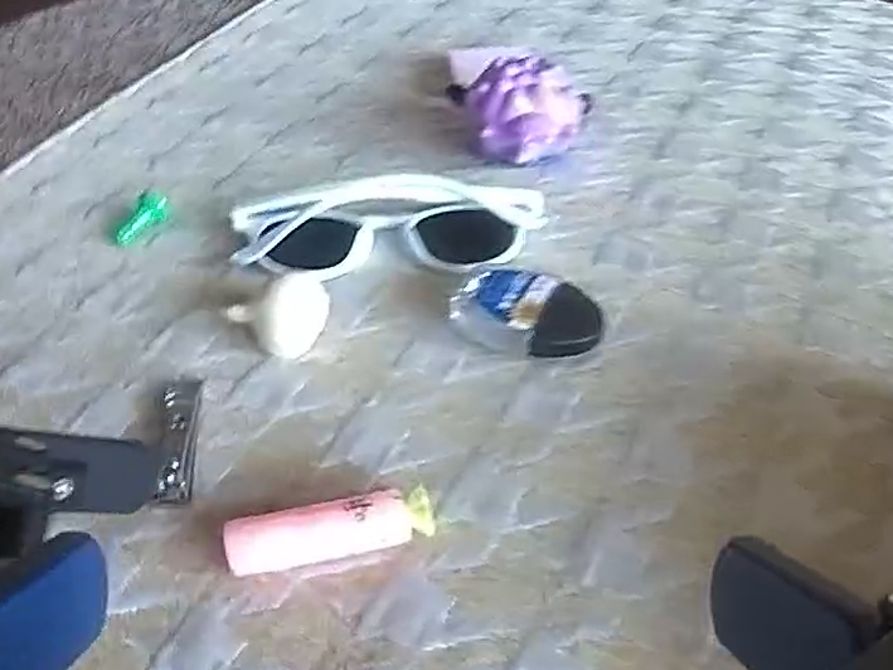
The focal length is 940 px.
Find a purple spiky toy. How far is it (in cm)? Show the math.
Position in the image: (528, 110)
Edge pixels: (475, 143), (569, 77)
Size in pixels = √((569 − 475)² + (143 − 77)²) = 115 px
True size ≈ 5.1 cm
Depth = focal length × true size ÷ size in pixels = 940 × 5.1 ÷ 115 = 41.7 cm
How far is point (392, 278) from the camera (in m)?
0.366
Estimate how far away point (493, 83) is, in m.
0.400
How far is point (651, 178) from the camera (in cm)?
41.4
